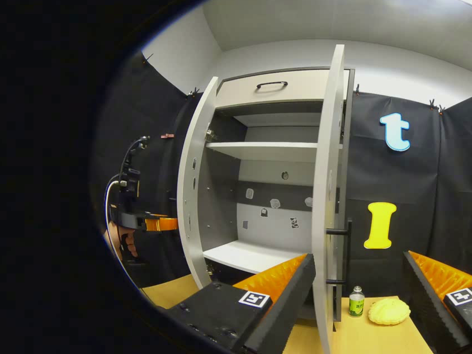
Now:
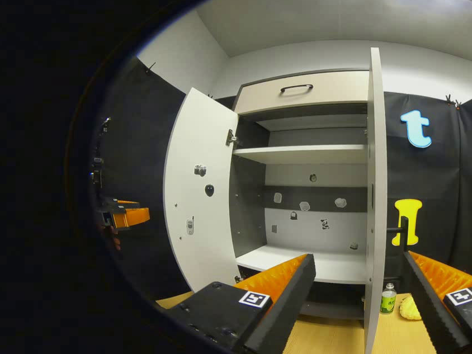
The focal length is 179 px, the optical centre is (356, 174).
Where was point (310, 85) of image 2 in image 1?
[284, 82]
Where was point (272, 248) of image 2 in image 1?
[242, 244]
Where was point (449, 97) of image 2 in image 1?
[433, 102]
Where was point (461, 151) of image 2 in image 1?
[440, 156]
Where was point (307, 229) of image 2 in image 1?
[277, 227]
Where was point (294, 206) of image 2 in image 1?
[265, 202]
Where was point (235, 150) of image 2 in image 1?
[208, 143]
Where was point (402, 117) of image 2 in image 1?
[382, 119]
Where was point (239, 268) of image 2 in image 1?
[207, 261]
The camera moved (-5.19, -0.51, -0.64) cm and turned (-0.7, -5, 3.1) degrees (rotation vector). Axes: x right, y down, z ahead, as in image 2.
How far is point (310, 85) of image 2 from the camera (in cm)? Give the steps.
Match in image 1: (284, 82)
Lens distortion: too large to triangulate
Depth ~ 45.7 cm
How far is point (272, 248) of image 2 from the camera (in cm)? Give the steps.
Match in image 1: (242, 244)
Lens distortion: too large to triangulate
Depth ~ 62.9 cm
